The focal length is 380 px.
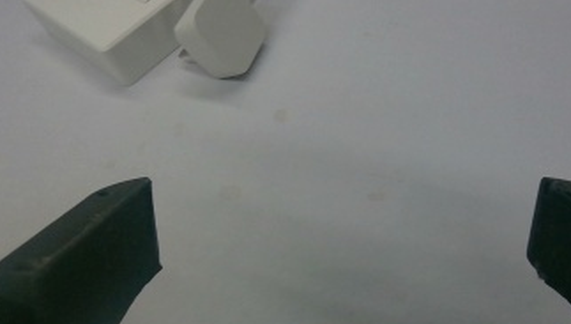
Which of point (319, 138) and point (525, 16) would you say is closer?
point (319, 138)

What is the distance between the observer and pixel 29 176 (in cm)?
18.3

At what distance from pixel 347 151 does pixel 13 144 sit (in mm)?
165

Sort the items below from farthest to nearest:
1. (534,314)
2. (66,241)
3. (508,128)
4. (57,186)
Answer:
(57,186)
(508,128)
(534,314)
(66,241)

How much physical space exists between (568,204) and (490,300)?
60 millimetres

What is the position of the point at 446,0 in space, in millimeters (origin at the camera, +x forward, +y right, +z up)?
(204, 87, 87)

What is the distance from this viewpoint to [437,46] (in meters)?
0.187

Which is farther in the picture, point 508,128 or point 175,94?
point 175,94

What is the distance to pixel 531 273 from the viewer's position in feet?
0.409

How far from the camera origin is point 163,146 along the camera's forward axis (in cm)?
18.0

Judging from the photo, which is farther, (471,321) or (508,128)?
(508,128)

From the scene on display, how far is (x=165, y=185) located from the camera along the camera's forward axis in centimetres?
16.8

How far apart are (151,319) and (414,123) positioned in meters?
0.130

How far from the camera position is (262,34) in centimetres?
19.8

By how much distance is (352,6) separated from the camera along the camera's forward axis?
8.38 inches

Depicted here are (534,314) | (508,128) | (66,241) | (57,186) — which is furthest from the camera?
(57,186)

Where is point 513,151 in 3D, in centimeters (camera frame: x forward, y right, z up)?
(15.0, 9.2, 0.4)

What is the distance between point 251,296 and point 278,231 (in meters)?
0.026

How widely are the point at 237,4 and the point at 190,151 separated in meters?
0.074

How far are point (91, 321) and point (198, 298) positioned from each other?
72mm

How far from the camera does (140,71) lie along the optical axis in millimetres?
205

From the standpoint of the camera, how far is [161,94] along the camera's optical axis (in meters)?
0.198

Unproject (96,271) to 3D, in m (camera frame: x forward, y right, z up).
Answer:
(0.071, -0.034, -0.020)
